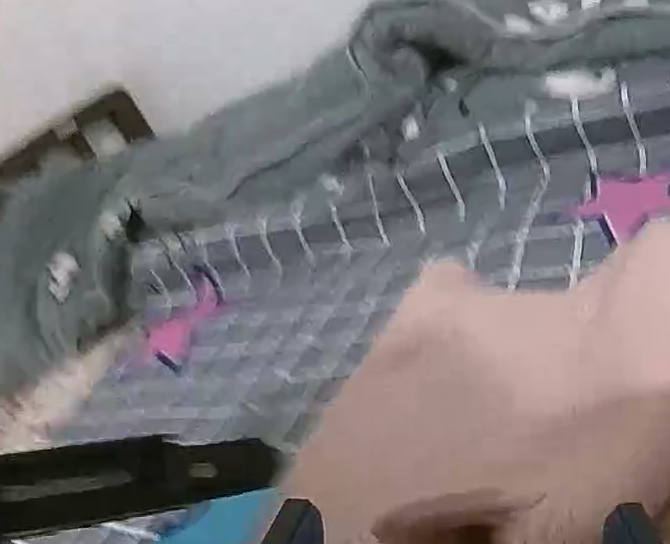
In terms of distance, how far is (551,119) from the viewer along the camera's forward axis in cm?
47.5

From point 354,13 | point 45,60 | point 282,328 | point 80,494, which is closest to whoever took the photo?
point 80,494

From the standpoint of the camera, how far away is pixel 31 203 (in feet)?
3.109

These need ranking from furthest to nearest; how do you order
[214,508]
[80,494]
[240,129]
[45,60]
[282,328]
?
[45,60] > [240,129] > [282,328] > [214,508] > [80,494]

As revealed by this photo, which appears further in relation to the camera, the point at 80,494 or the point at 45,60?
the point at 45,60

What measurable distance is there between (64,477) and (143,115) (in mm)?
1361

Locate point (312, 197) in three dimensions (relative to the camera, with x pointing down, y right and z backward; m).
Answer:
(-0.076, -0.025, -0.628)

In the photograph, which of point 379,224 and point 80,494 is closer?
point 80,494

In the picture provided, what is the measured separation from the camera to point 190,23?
1163mm

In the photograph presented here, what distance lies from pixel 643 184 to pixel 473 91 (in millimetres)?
189

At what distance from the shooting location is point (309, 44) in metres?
1.068

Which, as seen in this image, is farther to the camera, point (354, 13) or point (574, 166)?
point (354, 13)

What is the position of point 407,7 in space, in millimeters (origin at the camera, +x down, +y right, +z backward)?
(-258, 60, -558)

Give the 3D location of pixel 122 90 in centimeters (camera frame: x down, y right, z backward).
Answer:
(-42.7, -50.6, -133.9)

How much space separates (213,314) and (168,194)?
0.609ft

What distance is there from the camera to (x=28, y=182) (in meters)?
0.980

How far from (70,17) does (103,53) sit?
0.446ft

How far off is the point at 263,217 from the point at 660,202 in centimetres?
40.0

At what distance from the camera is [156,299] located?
0.760m

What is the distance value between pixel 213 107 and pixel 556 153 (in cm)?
92.8

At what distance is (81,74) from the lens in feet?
4.285

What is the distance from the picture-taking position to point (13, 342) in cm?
87.7

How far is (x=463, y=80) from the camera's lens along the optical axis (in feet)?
1.832
